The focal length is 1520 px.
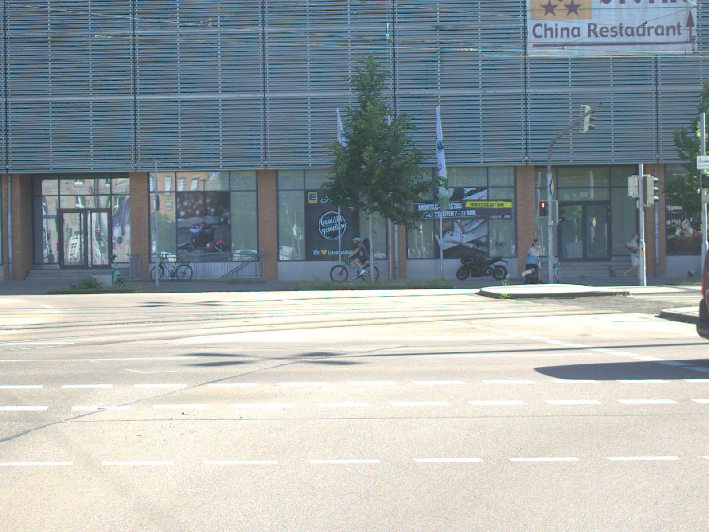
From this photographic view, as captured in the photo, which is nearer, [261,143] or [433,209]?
[433,209]

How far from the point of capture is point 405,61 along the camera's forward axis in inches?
2459

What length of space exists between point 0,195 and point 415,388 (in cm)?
5141

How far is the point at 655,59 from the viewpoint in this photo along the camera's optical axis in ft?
204

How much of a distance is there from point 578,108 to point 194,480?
54.1m

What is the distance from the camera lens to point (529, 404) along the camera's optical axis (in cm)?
1348

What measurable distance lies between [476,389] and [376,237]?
159 ft

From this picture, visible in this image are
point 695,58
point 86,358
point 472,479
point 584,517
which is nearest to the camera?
point 584,517

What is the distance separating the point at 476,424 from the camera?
12.3 m

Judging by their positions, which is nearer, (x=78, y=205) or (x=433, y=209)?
(x=433, y=209)

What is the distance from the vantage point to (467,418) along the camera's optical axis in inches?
497

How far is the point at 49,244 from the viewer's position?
65.6m

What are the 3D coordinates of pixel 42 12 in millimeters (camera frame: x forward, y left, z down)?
(62896, 12976, -10473)

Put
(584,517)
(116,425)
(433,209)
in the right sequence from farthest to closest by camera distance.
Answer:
1. (433,209)
2. (116,425)
3. (584,517)

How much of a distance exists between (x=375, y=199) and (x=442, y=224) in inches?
356

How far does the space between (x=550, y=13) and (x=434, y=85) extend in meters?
5.54

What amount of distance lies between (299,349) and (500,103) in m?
44.1

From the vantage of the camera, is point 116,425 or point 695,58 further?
point 695,58

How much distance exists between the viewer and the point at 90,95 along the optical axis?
206 ft

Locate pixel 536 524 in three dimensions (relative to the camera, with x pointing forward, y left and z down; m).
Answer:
(8.32, -1.00, 1.40)

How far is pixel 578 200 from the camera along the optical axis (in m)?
65.0

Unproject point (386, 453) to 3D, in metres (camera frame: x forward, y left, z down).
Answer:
(10.74, -0.23, 1.31)

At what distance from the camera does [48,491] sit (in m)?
9.06
